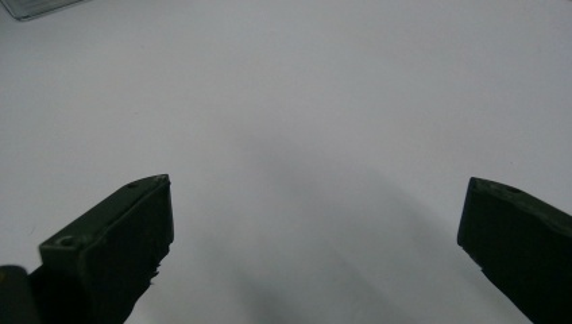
Looking at this photo, what's the depth of the point at x=406, y=33, in inches? Number only. 9.3
Which is nearest the camera out of the point at x=387, y=191 and the point at x=482, y=31? point at x=387, y=191
Work out how far the point at x=180, y=127 is from the camera's viewpoint. Measure in inches. Number only. 7.0
